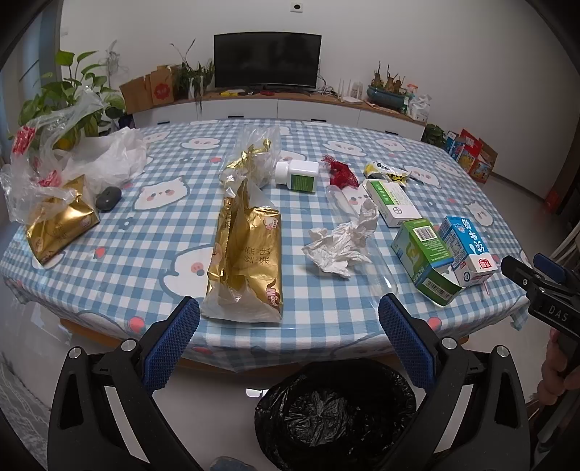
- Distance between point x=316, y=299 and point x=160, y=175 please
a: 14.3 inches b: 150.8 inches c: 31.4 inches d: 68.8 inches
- a
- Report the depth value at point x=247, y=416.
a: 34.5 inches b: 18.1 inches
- b
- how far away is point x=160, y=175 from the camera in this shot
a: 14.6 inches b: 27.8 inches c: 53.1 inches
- a
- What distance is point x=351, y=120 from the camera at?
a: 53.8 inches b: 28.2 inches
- a
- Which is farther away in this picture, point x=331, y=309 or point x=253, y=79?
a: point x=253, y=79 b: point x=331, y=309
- a
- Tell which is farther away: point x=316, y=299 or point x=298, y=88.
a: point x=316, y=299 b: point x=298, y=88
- b
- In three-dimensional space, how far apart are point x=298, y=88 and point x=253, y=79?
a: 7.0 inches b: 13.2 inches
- b
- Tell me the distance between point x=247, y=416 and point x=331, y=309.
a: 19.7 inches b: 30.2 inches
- a
